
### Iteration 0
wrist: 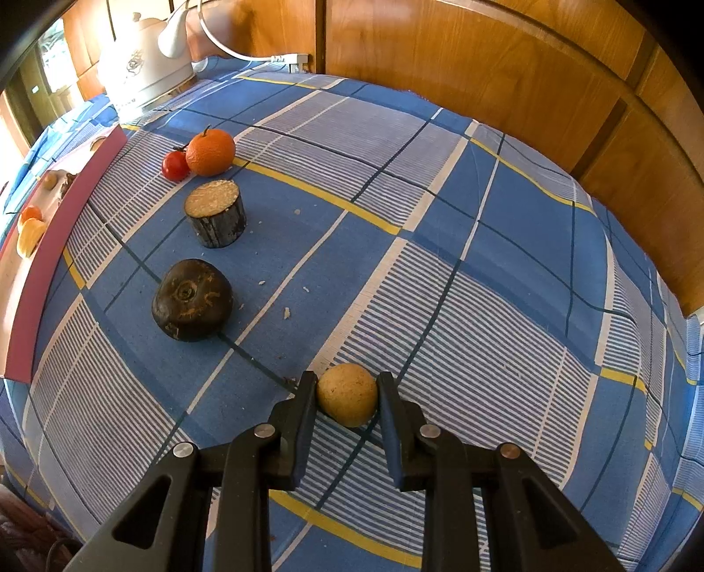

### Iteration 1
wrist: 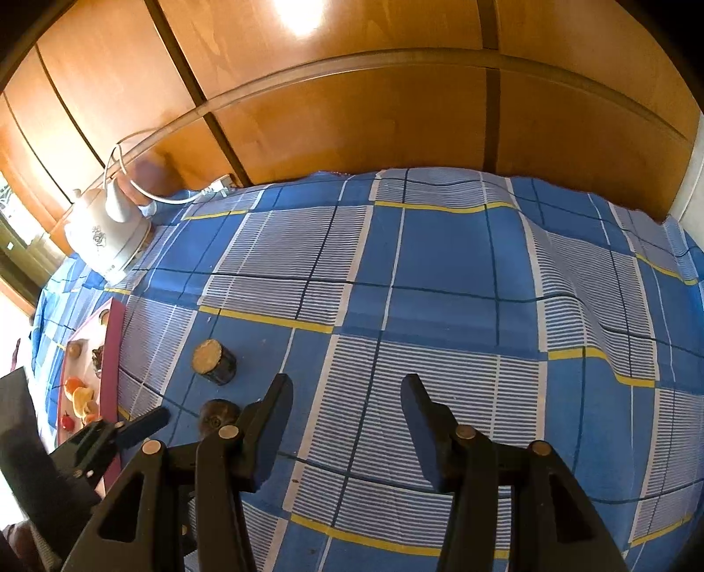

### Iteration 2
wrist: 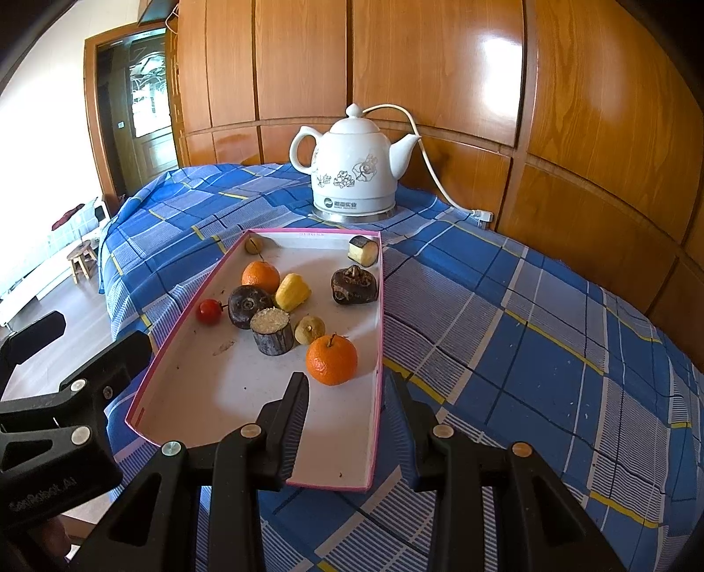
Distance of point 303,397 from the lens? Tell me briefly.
Somewhere near 10.4cm.
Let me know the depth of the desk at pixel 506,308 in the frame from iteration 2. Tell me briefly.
28.8cm, roughly.
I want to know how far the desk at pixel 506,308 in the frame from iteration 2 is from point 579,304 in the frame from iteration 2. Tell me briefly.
Looks like 15.5cm.
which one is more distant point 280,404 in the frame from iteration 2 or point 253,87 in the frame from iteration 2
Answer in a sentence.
Point 253,87 in the frame from iteration 2 is the farther one.
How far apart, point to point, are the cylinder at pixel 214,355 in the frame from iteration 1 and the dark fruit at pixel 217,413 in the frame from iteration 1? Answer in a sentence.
I'd say 5.1cm.
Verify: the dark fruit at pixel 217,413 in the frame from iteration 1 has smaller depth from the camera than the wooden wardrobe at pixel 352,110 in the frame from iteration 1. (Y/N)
Y.
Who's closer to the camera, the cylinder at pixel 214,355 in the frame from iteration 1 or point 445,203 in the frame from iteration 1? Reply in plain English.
The cylinder at pixel 214,355 in the frame from iteration 1, I think.
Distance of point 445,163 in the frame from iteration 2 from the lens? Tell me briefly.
Depth: 45.3cm.
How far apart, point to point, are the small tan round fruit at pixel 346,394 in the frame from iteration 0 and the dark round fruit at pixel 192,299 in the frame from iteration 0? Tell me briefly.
Somewhere around 8.2cm.
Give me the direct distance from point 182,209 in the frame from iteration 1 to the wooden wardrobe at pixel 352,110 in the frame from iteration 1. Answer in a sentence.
It comes to 36.7cm.
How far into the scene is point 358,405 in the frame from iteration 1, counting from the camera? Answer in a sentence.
I'd say 19.0cm.
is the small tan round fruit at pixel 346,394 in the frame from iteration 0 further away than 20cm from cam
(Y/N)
N.
